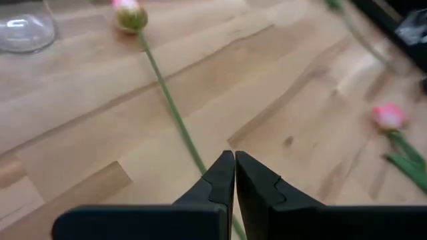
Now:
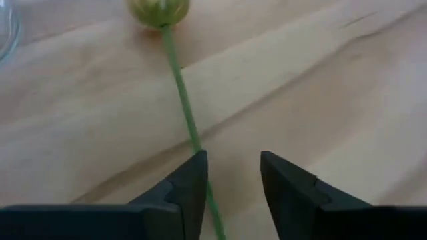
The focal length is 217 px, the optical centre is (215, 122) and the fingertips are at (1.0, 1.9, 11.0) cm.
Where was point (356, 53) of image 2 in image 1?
[238, 45]
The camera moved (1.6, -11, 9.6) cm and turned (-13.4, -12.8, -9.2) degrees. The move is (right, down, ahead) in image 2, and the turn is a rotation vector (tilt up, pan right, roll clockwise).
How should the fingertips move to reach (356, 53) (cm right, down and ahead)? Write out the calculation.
In image 1: (238, 45)
Lens distortion: small
Corrected for the turn = (238, 45) rotated by (13.4, 12.8, 9.2) degrees = (315, -16)
Shift in y = -16 − 53 = -69 px
Pixels from centre = -16 − 122 = -138 px
Depth = (focal length × move down − pixels from centre × move ahead) ÷ shift = (217 × (-11) − (-138) × 9.6) ÷ (-69) = (-2387 − (-1324.8)) ÷ (-69) = -1062.2 ÷ (-69) = 15.4 cm
Right of the camera = (x − centre x) × depth ÷ focal length = (356 − 215) × 15.4 ÷ 217 = 10.0 cm
Down from the camera = (y − centre y) × depth ÷ focal length = (53 − 122) × 15.4 ÷ 217 = -4.9 cm
From the fingertips = (right, down, depth) − fingertips = (10.0, -4.9, 15.4) − (1.0, 1.9, 11.0) = (9.0, -6.8, 4.4) cm
Would the fingertips close on that exact spot? no
